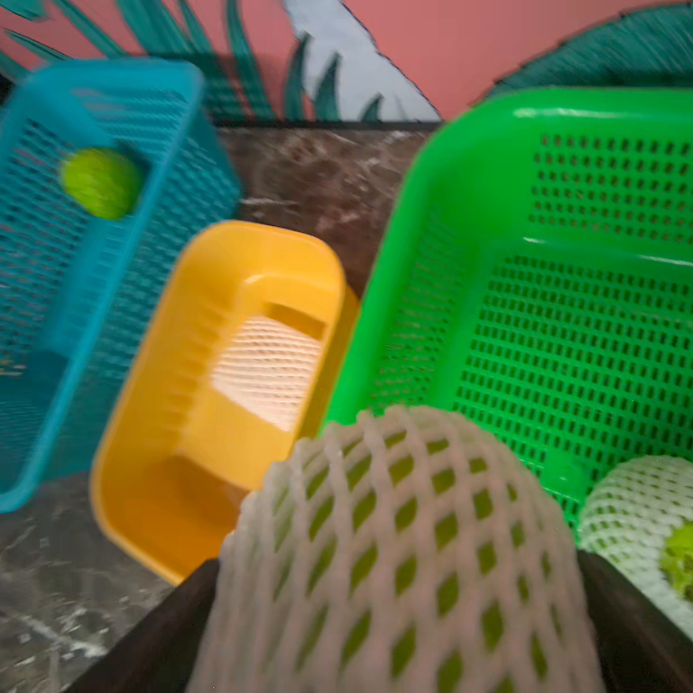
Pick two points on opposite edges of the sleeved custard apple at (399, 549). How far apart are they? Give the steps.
Physical size ≈ 7.1 cm
Endpoints: (222, 549), (575, 549)
Apparent size = 575 − 222 = 353 px
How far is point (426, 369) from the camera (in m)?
0.276
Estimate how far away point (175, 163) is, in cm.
30.6
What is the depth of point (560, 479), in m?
0.255
